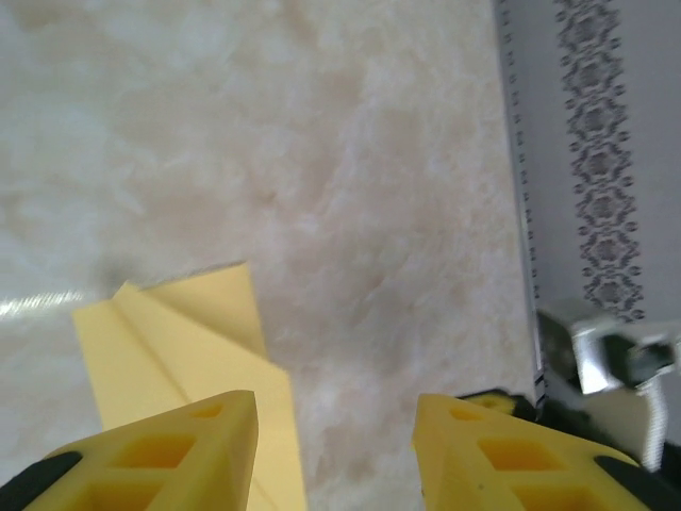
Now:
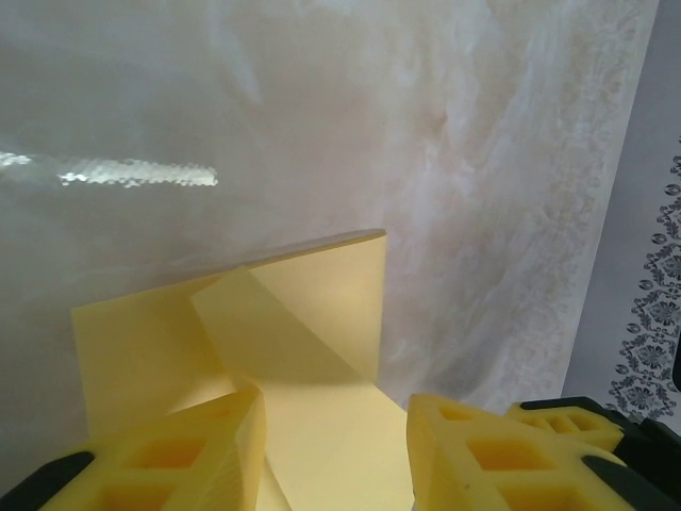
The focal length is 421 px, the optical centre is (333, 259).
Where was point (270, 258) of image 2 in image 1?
[167, 282]
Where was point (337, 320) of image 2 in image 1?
[222, 314]
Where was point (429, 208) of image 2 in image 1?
[279, 244]
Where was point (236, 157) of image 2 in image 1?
[136, 239]
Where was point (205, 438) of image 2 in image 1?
on the gripper
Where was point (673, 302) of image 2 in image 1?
[610, 281]
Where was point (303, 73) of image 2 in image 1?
[165, 197]
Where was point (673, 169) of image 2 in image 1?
[571, 173]
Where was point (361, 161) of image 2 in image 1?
[214, 228]
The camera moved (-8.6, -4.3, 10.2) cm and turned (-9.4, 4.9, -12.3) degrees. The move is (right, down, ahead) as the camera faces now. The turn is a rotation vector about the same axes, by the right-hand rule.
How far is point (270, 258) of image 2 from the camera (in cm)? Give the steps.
Match in image 1: (167, 282)
Lens distortion: small
With the camera's turn undone = (167, 282) rotated by (9.4, -4.9, 12.3) degrees = (128, 171)
Shift in x = 128 - 270 = -142 px
Pixels from centre = 128 - 333 = -205 px
Depth = (focal length * move right - pixels from centre * move ahead) / shift = (421 * (-8.6) - (-205) * 10.2) / (-142) = (-3620.6 - (-2091)) / (-142) = -1529.6 / (-142) = 10.8 cm
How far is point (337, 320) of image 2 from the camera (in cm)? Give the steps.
Match in image 1: (222, 314)
Lens distortion: small
With the camera's turn undone = (222, 314) rotated by (9.4, -4.9, 12.3) degrees = (181, 216)
Shift in x = 181 - 337 = -156 px
Pixels from centre = 181 - 333 = -152 px
Depth = (focal length * move right - pixels from centre * move ahead) / shift = (421 * (-8.6) - (-152) * 10.2) / (-156) = (-3620.6 - (-1550.4)) / (-156) = -2070.2 / (-156) = 13.3 cm
